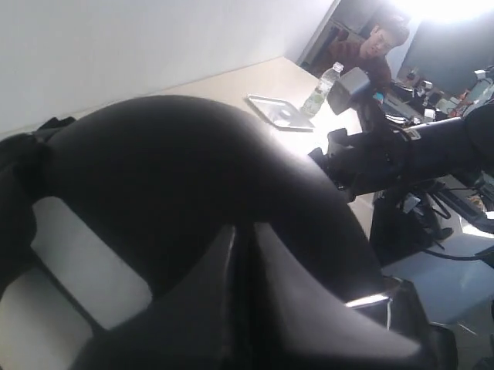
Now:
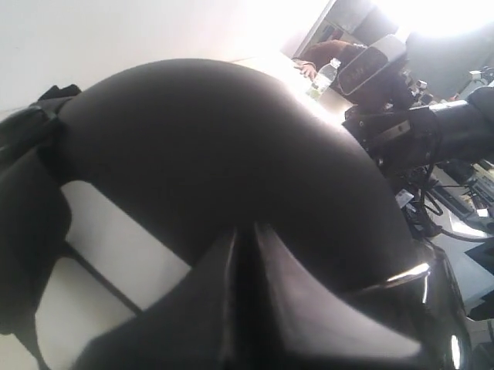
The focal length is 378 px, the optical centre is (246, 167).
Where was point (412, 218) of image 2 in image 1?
[421, 221]
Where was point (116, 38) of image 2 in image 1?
[115, 54]
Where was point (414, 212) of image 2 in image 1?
[422, 215]
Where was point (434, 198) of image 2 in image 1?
[442, 201]
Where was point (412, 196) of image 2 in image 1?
[419, 200]
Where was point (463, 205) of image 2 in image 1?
[471, 207]
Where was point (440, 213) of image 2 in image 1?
[448, 216]
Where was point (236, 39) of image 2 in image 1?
[238, 47]
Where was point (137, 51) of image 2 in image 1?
[136, 65]
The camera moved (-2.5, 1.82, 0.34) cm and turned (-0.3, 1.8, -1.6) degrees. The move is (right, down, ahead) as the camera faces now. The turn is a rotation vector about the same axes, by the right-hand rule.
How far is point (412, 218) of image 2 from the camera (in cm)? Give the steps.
Match in image 1: (421, 221)
Lens distortion: small
Corrected for the turn = (421, 221) rotated by (0.3, -1.8, 1.6) degrees = (405, 223)
Disparity in x = 405 − 412 = -7 px, too small to triangulate
Depth ≈ 138.3 cm
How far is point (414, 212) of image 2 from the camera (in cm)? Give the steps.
Match in image 1: (422, 215)
Lens distortion: small
Corrected for the turn = (422, 215) rotated by (0.3, -1.8, 1.6) degrees = (406, 217)
Disparity in x = 406 − 414 = -8 px, too small to triangulate
Depth ≈ 131.2 cm
